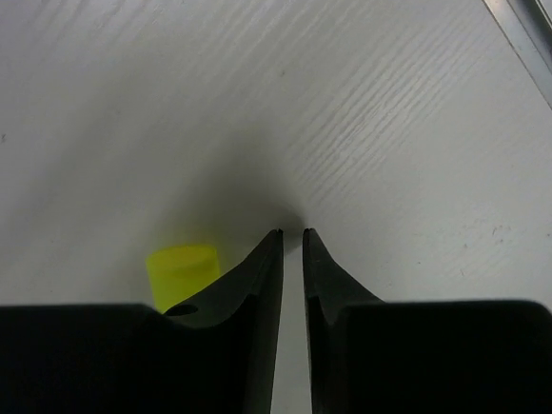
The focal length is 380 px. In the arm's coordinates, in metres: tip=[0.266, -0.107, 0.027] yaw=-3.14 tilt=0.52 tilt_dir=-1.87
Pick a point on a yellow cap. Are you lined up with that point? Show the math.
Yellow cap: pixel (181, 270)
Going straight down, the gripper lands at: (291, 228)
Error right in the image ≈ -0.043 m
Error up in the image ≈ -0.006 m
Image right, in the arm's axes = (cos(yaw), sin(yaw)) = (cos(-3.14), sin(-3.14)) = (-1.000, -0.002)
Image up, in the arm's axes = (-sin(yaw), cos(yaw)) = (0.002, -1.000)
Move = error right × image right + error up × image up = -0.043 × (-1.000, -0.002) + (-0.006) × (0.002, -1.000) = (0.043, 0.006) m
Target = tip + move = (0.266, -0.107) + (0.043, 0.006) = (0.309, -0.101) m
Length of the move = √(0.043² + 0.006²) = 0.043 m
Lined up (within 0.02 m)? 0.043 ≥ 0.02, so no
